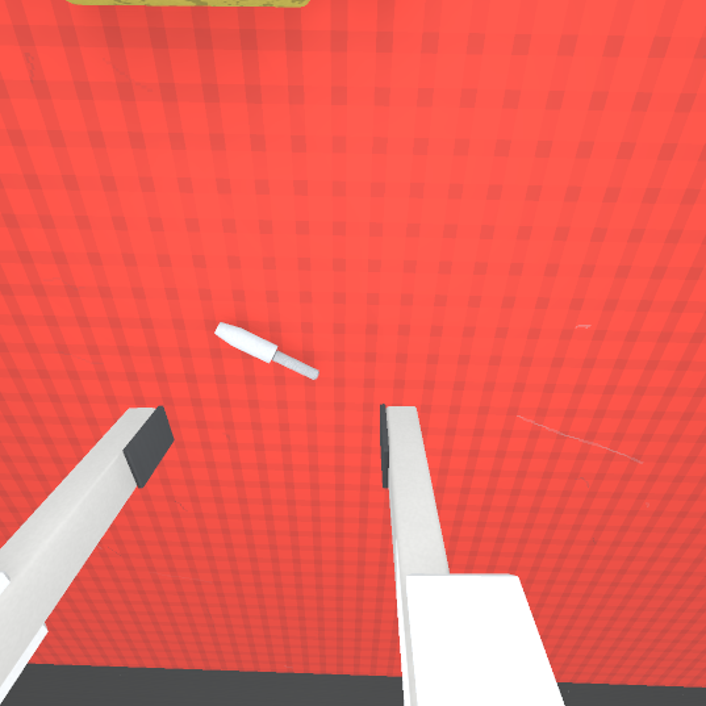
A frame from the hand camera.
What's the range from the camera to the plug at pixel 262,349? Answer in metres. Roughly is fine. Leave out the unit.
0.13

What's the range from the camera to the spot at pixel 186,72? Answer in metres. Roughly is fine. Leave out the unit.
0.10

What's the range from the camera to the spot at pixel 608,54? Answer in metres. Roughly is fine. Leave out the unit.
0.09

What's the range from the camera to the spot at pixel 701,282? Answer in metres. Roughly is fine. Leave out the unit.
0.12

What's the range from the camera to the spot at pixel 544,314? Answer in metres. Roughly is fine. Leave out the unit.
0.13

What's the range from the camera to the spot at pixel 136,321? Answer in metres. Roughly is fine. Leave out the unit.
0.14

